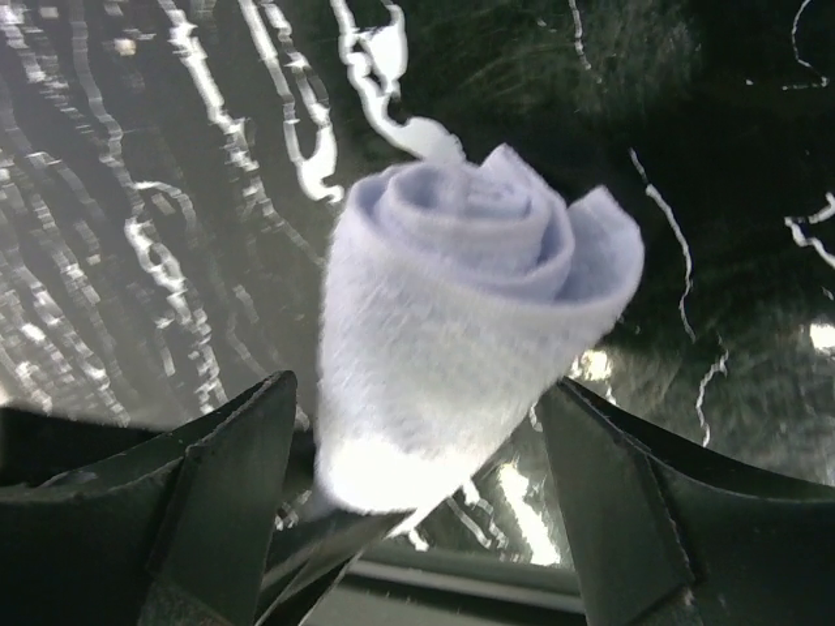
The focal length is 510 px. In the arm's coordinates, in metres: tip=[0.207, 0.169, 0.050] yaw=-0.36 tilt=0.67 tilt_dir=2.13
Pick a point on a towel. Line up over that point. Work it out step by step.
Towel: at (471, 286)
Spot straight below the gripper: (475, 331)
Offset right in the picture ≈ 0.021 m
Offset up in the picture ≈ 0.040 m
Picture right, in the arm's axes = (cos(yaw), sin(yaw)) = (cos(-0.36), sin(-0.36)) = (0.936, -0.352)
Picture up, in the arm's axes = (-sin(yaw), cos(yaw)) = (0.352, 0.936)
Move = offset right × picture right + offset up × picture up = 0.021 × (0.936, -0.352) + 0.040 × (0.352, 0.936) = (0.034, 0.030) m
New position = tip + move = (0.207, 0.169) + (0.034, 0.030) = (0.241, 0.199) m
Length of the move = √(0.034² + 0.030²) = 0.045 m
Already lined up (within 0.02 m)? 0.045 ≥ 0.02, so no
